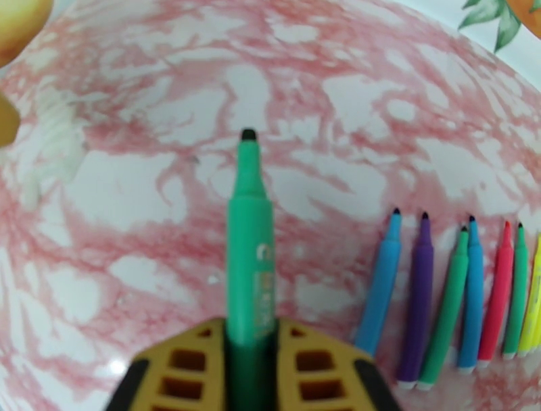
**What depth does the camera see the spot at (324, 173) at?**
19.6 centimetres

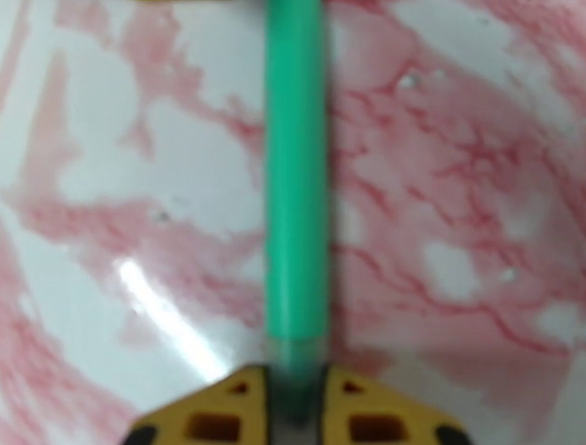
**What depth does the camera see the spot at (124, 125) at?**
11.1 centimetres

